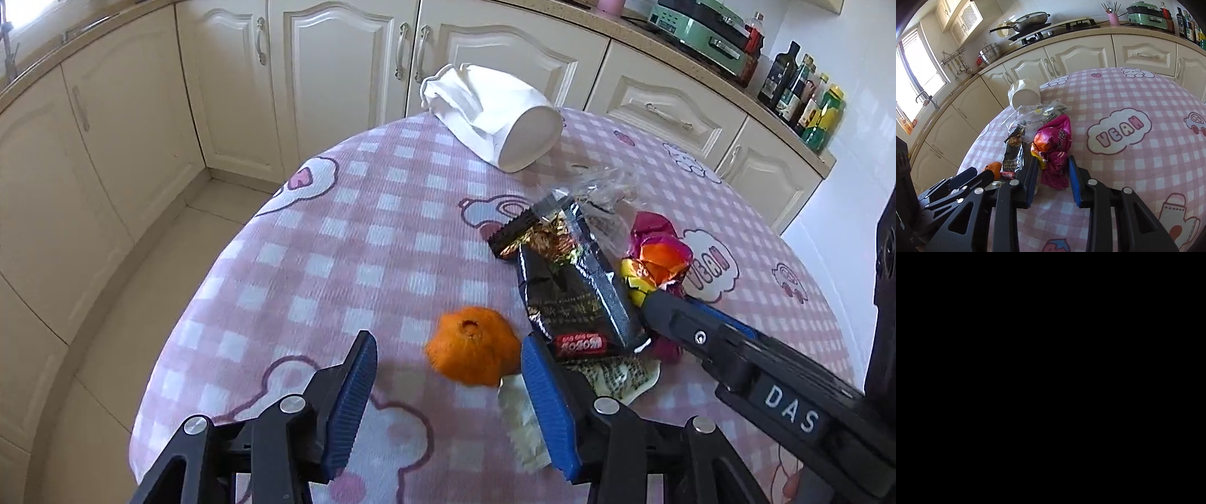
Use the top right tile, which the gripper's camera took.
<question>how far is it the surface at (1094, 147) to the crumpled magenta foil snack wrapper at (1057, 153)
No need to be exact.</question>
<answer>Somewhere around 5 cm.</answer>
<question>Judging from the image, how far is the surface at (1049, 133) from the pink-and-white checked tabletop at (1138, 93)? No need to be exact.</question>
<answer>I'd say 17 cm.</answer>
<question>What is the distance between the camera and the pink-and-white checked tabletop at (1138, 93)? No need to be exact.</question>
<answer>Looks like 16 cm.</answer>
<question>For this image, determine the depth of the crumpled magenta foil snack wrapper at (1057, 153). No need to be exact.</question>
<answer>Depth: 12 cm.</answer>
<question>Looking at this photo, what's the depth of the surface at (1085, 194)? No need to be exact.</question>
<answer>The depth is 7 cm.</answer>
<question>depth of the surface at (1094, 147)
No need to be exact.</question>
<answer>About 13 cm.</answer>
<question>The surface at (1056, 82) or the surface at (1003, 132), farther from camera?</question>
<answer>I think the surface at (1056, 82).</answer>
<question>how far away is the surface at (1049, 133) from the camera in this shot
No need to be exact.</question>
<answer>I'd say 12 cm.</answer>
